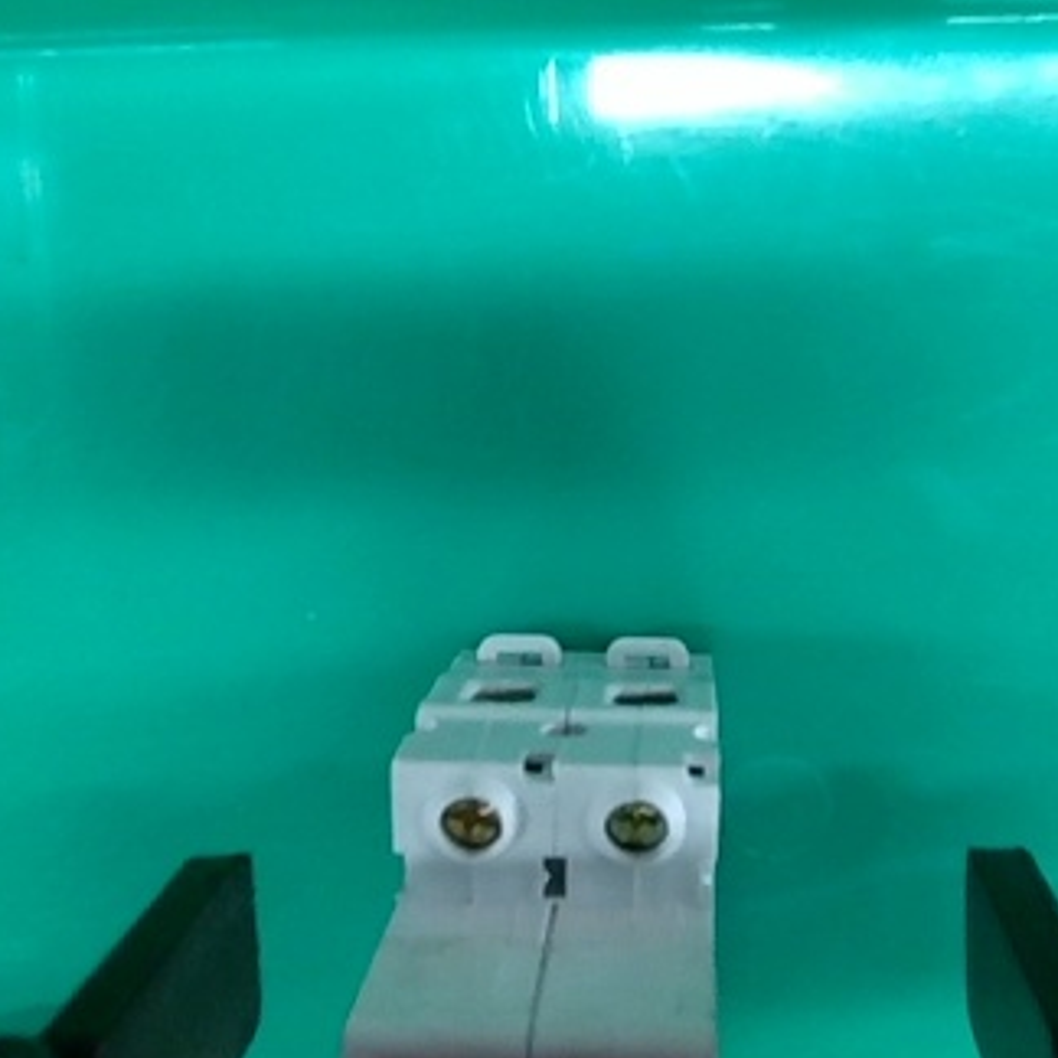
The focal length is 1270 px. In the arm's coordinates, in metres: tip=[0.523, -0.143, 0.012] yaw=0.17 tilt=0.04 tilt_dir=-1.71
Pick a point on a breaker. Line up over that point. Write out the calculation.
Breaker: pixel (546, 942)
Spot straight below the gripper: (610, 879)
Gap right in the image ≈ -0.004 m
Gap up in the image ≈ 0.011 m (measured in the arm's xy plane; from this camera angle, the point appears below the landing spot)
Image right, in the arm's axes = (cos(yaw), sin(yaw)) = (cos(0.17), sin(0.17)) = (0.986, 0.169)
Image up, in the arm's axes = (-sin(yaw), cos(yaw)) = (-0.169, 0.986)
Move = gap right × image right + gap up × image up = -0.004 × (0.986, 0.169) + 0.011 × (-0.169, 0.986) = (-0.006, 0.010) m
Goal = tip + move = (0.523, -0.143) + (-0.006, 0.010) = (0.517, -0.133) m
Distance to move = √((-0.006)² + 0.010²) = 0.012 m
Lined up before the move (within 0.02 m)? 0.012 < 0.02, so yes
